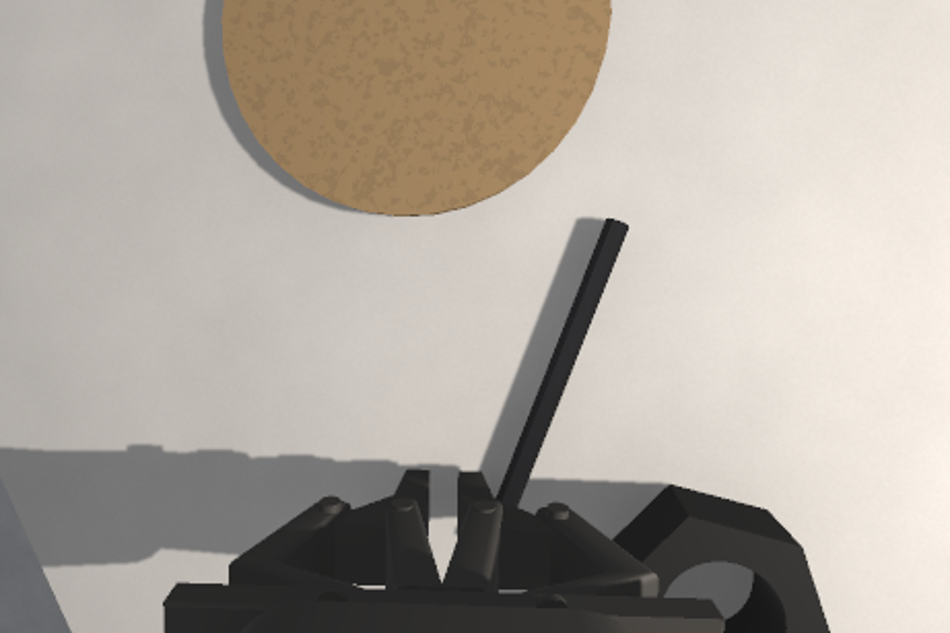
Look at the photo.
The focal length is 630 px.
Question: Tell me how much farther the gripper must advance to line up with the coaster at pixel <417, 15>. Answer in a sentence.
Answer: In the gripper's forward direction, the gap from the tips to the coaster measures 1.3 centimeters.

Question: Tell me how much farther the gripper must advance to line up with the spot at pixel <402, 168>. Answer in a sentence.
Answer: In the gripper's forward direction, the gap from the tips to the spot at pixel <402, 168> measures 1.0 centimeters.

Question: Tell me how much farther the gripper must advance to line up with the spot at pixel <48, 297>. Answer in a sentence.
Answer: In the gripper's forward direction, the gap from the tips to the spot at pixel <48, 297> measures 2.5 centimeters.

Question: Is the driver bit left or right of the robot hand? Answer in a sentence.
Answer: The side of the gripper that the driver bit is on is the right.

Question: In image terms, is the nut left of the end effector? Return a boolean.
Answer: False

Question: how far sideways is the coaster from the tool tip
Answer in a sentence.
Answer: I need to move sideways to line up with the coaster, and the move is 0.7 centimeters left.

